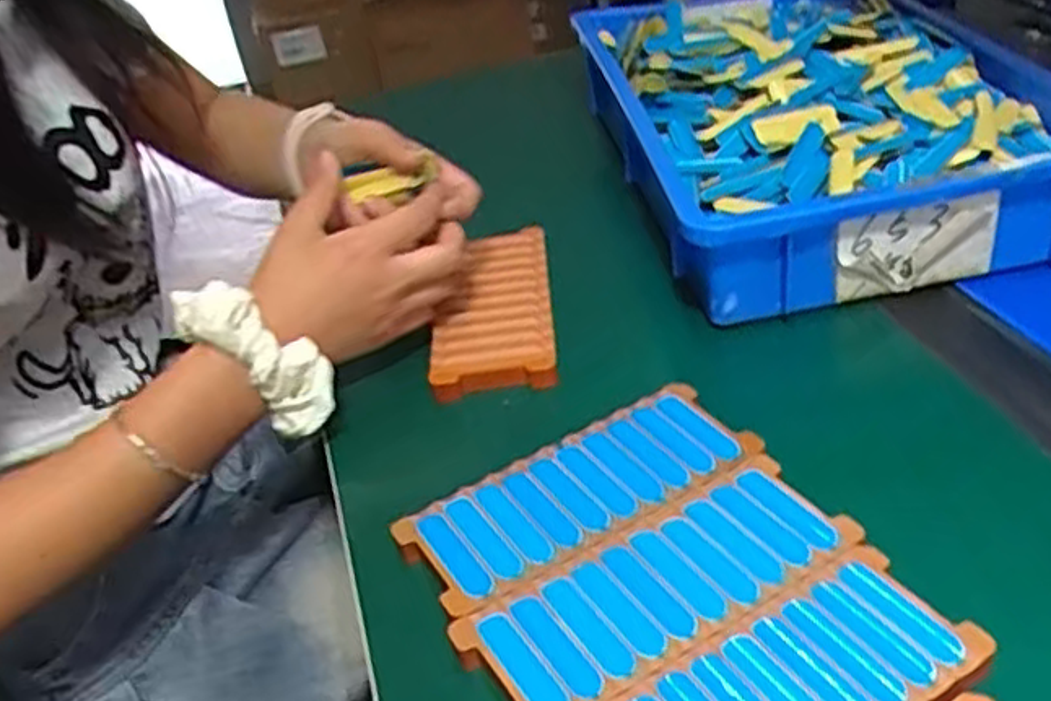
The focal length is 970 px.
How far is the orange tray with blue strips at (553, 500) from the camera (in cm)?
48.7
